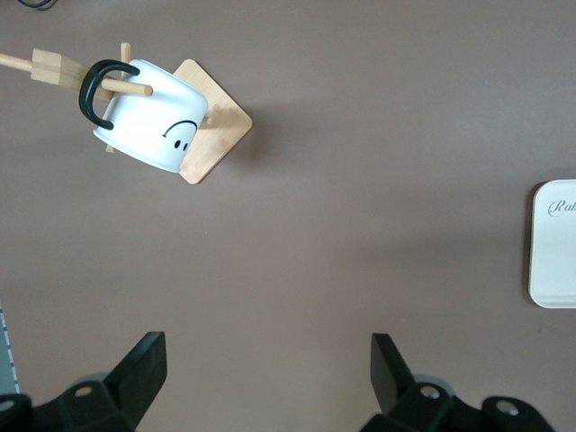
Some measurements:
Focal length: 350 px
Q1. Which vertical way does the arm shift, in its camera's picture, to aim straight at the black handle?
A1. Up.

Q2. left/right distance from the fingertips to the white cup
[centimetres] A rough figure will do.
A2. Left by 12 centimeters.

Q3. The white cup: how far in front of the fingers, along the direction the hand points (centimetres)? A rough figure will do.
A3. 18 centimeters.

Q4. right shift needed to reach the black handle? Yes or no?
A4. No.

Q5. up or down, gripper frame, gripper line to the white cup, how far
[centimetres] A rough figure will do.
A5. Up by 13 centimeters.

